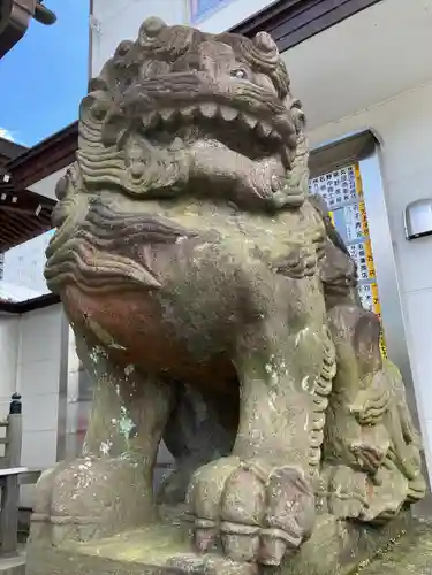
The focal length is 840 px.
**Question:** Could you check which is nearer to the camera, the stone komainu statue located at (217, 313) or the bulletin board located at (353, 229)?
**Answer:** The stone komainu statue is nearer the lens.

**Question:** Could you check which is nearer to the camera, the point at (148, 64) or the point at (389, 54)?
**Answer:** The point at (148, 64) is nearer the lens.

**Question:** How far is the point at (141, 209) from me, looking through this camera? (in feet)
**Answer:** 4.7 feet, roughly.

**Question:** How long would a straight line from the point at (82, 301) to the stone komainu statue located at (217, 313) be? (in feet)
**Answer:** They're about 0.8 feet apart.

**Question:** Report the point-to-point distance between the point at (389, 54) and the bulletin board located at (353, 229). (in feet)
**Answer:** Looks like 1.9 feet.

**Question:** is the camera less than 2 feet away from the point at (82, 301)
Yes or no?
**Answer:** No

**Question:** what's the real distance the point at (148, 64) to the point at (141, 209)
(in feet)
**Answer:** approx 0.9 feet

